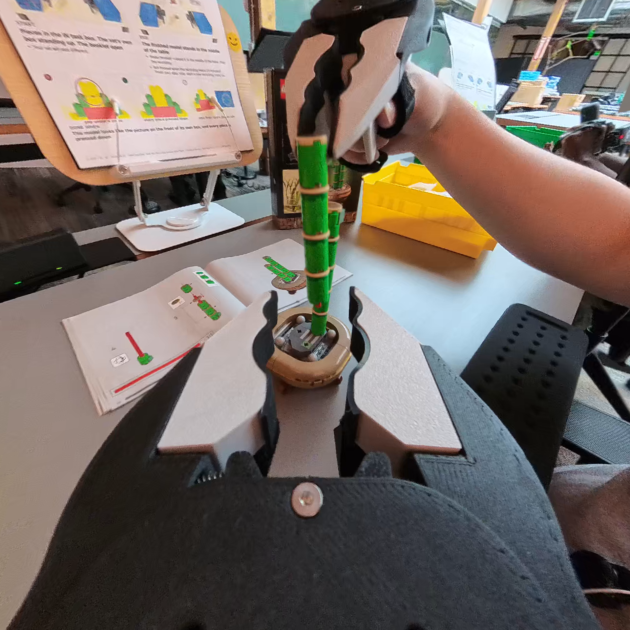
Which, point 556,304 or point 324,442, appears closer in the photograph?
point 324,442

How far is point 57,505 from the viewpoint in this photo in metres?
0.205

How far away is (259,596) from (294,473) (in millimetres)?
215

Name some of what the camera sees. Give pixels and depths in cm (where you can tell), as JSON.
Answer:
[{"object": "counter", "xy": [443, 300], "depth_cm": 42.7}, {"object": "tan pot", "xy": [308, 354], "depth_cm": 26.7}, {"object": "shorter stalk", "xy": [334, 232]}]

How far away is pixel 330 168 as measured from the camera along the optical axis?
53.7 centimetres

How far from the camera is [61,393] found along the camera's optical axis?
272 millimetres

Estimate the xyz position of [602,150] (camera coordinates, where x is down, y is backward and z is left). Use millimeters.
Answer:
(-462, -741, -807)

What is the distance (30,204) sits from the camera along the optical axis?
223.6cm

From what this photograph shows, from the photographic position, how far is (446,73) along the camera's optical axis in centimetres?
109.4

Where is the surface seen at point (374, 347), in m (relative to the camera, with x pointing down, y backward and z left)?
(0.011, -0.092, -0.021)

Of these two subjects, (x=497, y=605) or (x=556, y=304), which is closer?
(x=497, y=605)

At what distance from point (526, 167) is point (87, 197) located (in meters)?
3.252

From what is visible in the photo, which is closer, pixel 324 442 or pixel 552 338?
pixel 324 442

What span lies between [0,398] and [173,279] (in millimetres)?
223

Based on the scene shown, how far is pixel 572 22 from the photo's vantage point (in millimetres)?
4629

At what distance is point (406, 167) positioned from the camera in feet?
2.246

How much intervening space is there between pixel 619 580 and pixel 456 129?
36.0 centimetres

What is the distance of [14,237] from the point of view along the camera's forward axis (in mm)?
1823
